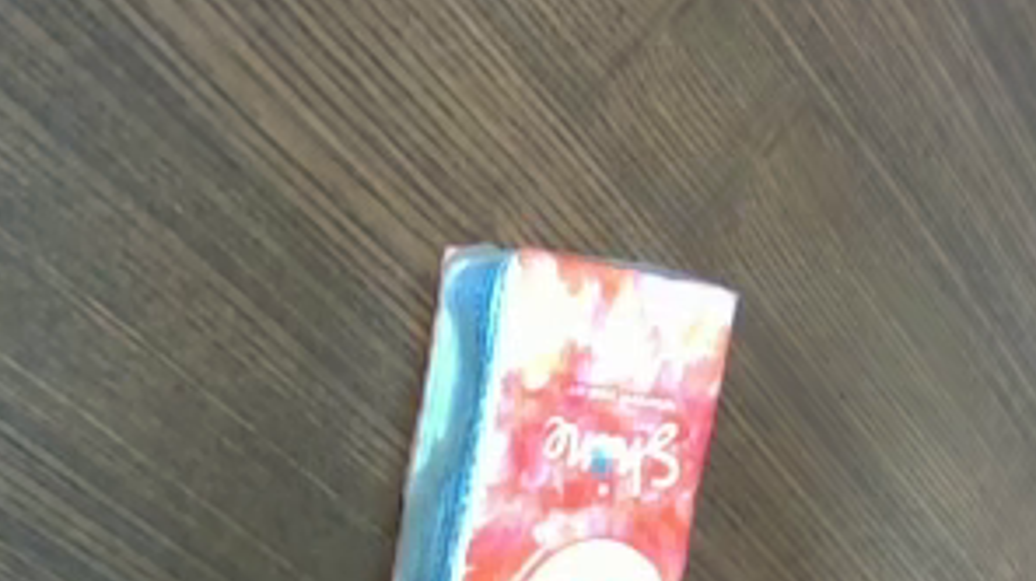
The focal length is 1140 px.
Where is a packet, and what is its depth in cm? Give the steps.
Location: (579, 344)
Endpoints: (416, 444), (695, 491)
Span in the image = √((695 - 416)² + (491 - 444)²) = 283 px
True span ≈ 5.4 cm
Depth = focal length · true span / span in the image = 1140 · 5.4 / 283 = 21.8 cm
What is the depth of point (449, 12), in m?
0.205
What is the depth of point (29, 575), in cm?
18.4
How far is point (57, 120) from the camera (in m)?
0.175
